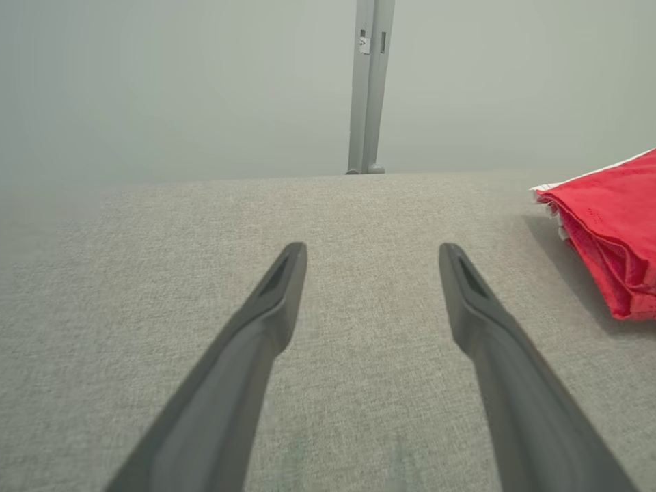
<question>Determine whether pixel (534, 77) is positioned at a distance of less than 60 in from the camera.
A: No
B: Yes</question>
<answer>B</answer>
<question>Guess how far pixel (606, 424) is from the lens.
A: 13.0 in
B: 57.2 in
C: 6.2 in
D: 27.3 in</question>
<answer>C</answer>
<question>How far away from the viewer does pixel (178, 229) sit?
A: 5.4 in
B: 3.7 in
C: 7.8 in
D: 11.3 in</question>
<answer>D</answer>
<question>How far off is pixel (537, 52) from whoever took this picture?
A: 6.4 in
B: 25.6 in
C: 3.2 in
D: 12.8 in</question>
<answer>B</answer>
